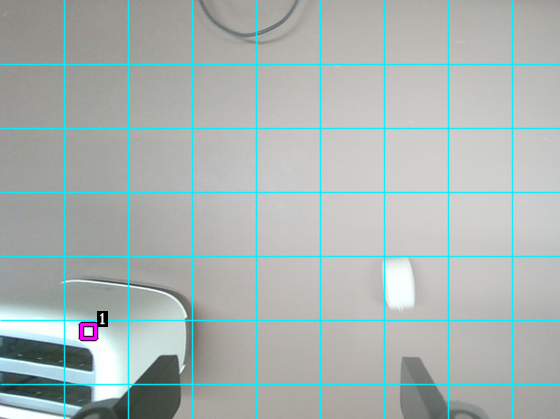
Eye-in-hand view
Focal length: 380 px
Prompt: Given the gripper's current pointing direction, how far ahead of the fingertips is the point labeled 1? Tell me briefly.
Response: The gripper's remaining advance to be level with the point labeled 1 is 9 inches.

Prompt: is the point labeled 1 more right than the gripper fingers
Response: No

